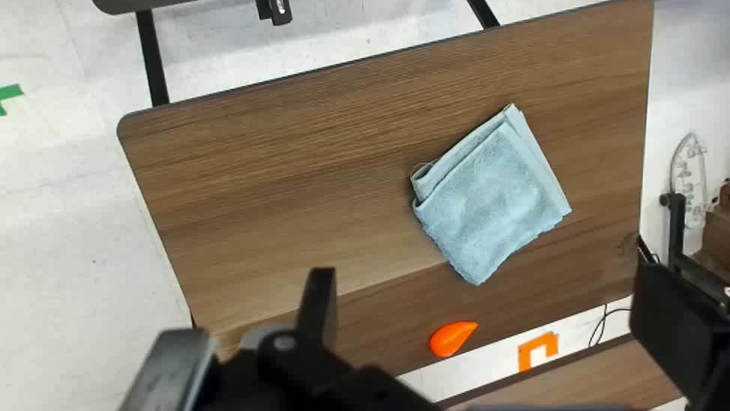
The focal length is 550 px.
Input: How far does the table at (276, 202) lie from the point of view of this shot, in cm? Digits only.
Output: 64.7
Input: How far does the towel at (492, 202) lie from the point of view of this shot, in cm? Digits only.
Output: 69.7
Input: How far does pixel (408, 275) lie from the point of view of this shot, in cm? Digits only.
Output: 73.2
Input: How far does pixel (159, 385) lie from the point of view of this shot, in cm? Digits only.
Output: 9.9
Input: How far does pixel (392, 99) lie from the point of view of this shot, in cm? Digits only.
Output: 61.8
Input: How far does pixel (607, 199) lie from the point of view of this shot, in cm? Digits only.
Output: 74.9
